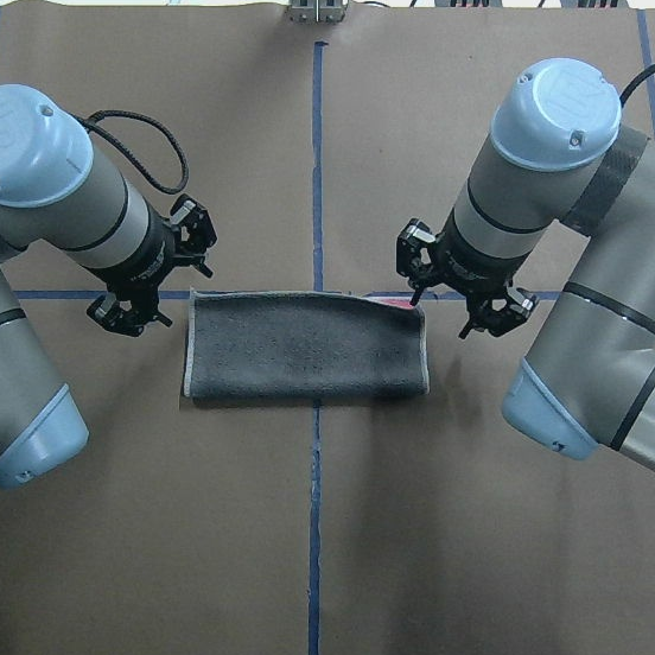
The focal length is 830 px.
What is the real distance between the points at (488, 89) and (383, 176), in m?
0.175
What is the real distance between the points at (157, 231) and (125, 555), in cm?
31.7
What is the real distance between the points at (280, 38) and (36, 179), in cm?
60.1
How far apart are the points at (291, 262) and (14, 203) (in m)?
0.407
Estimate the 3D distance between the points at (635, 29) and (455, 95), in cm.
25.3
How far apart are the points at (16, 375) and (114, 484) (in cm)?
28.2
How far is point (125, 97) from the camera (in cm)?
98.4
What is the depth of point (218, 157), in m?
0.964
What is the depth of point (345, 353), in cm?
86.6
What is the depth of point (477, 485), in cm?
82.4
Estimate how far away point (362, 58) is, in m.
1.017
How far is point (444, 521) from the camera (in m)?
0.814
